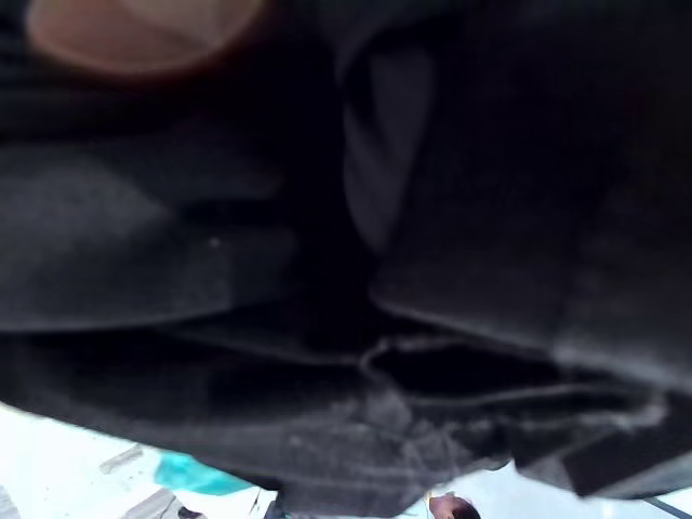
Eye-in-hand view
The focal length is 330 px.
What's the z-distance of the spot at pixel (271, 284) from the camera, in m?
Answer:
approx. 0.076 m
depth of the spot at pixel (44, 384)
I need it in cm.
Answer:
approx. 7.1 cm
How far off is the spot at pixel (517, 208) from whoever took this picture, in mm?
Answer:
approx. 53 mm
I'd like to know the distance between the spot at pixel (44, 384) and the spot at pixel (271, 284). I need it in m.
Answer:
approx. 0.053 m
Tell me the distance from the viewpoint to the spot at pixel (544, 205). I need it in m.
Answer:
approx. 0.051 m
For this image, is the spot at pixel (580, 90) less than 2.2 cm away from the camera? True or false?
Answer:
false
